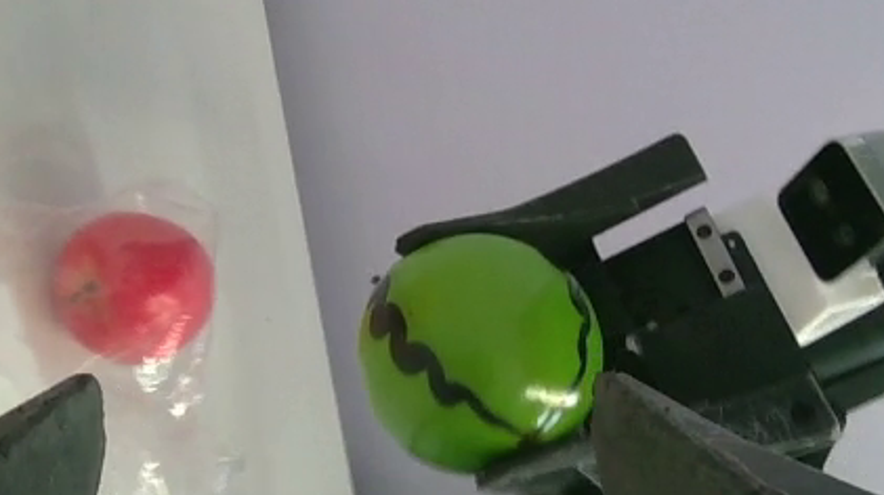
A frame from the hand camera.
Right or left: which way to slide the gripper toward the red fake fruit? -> left
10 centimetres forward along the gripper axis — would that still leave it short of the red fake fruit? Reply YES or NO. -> YES
